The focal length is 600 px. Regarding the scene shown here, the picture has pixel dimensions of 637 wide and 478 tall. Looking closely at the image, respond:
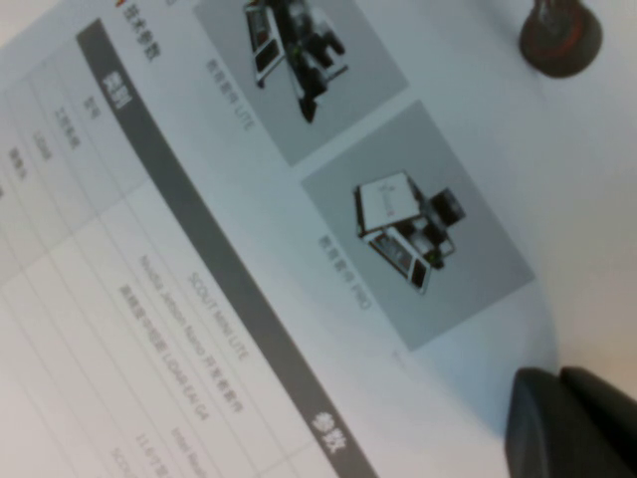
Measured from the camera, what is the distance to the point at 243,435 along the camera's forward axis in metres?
0.13

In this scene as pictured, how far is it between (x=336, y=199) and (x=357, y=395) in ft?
0.13

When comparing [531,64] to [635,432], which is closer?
[635,432]

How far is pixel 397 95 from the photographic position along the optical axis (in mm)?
122

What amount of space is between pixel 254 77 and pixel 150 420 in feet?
0.25

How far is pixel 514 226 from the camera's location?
0.386ft

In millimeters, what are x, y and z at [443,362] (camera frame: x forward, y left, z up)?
(119, -27, -23)

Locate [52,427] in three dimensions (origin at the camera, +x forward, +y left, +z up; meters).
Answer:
(0.134, 0.057, -0.040)

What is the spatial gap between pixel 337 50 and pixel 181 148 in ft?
0.13

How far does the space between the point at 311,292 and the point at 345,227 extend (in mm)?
15

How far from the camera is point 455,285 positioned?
11.9cm

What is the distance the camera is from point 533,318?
117mm

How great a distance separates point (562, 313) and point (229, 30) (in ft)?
0.29

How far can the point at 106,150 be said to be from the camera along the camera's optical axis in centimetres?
13.3

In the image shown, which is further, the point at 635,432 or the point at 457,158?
the point at 457,158

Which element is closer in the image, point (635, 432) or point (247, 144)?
point (635, 432)

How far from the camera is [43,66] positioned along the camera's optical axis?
0.448 feet

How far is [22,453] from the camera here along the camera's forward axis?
0.14m

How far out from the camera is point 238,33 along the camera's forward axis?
12.8cm

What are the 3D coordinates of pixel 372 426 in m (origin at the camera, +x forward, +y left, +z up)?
(0.122, -0.013, -0.036)

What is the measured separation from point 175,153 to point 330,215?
0.04 m
